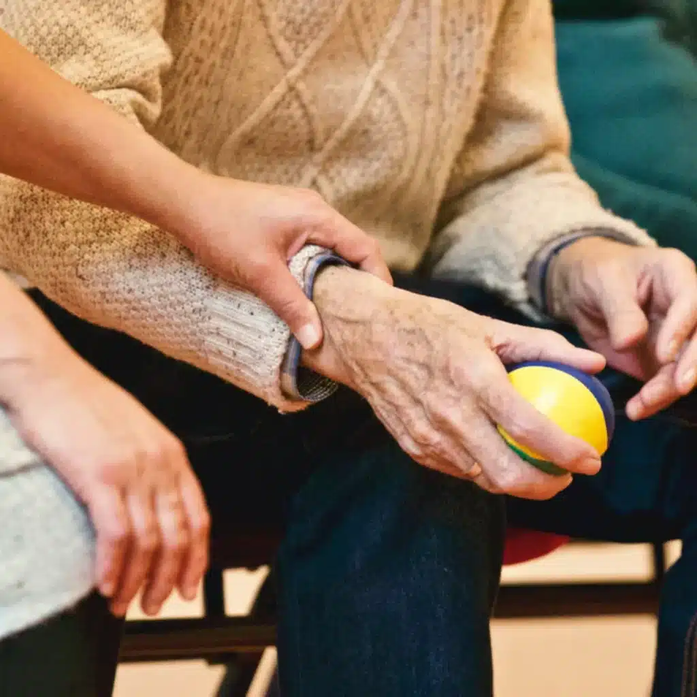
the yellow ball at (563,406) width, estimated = 6.6 cm
